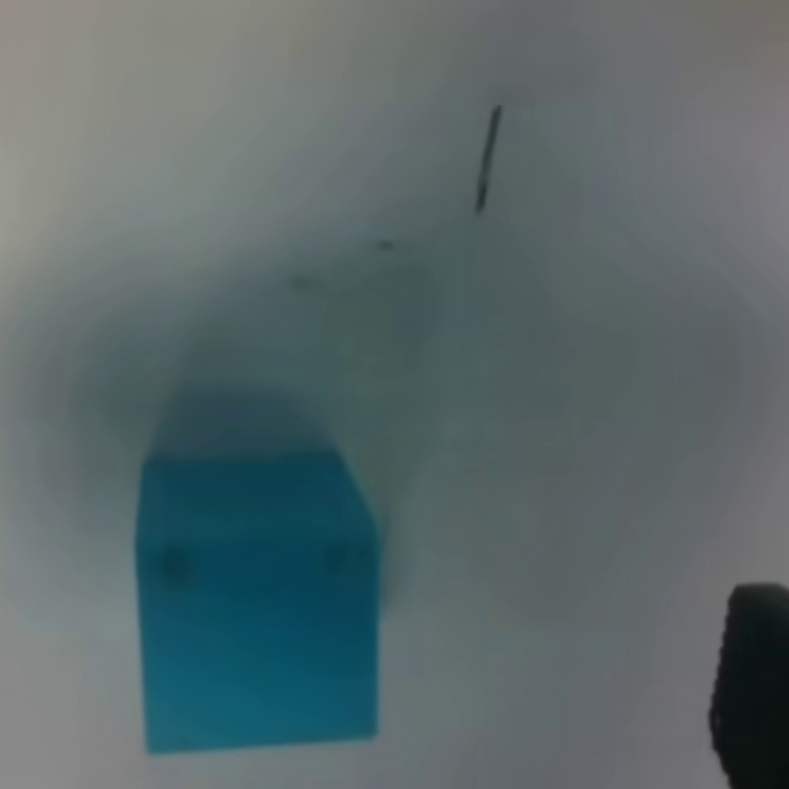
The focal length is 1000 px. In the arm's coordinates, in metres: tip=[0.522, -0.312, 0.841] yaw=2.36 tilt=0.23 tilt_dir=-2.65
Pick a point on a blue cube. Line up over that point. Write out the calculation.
Blue cube: pixel (257, 549)
Spot straight below the gripper: (272, 541)
Gap right in the image ≈ -0.003 m
Gap up in the image ≈ -0.001 m
Image right, in the arm's axes = (cos(yaw), sin(yaw)) = (cos(2.36), sin(2.36)) = (-0.710, 0.704)
Image up, in the arm's axes = (-sin(yaw), cos(yaw)) = (-0.704, -0.710)
Move = gap right · image right + gap up · image up = -0.003 · (-0.710, 0.704) + (-0.001) · (-0.704, -0.710) = (0.003, -0.001) m
Goal = tip + move = (0.522, -0.312) + (0.003, -0.001) = (0.525, -0.313) m
Length of the move = √(0.003² + (-0.001)²) = 0.003 m
Lined up before the move (within 0.02 m)? 0.003 < 0.02, so yes
